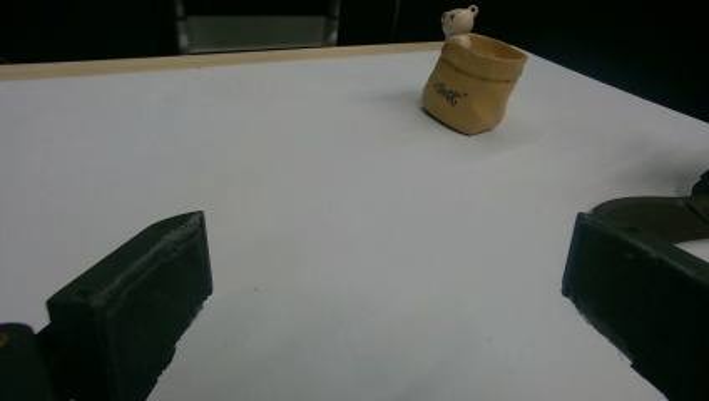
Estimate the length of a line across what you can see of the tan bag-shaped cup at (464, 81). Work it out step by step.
Actual size ≈ 10.2 cm
Opposite edges: (446, 126), (484, 37)
Size in the image = √((484 - 446)² + (126 - 37)²) = 97 px
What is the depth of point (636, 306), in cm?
7.0
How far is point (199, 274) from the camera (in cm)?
8.3
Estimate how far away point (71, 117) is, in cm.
28.1
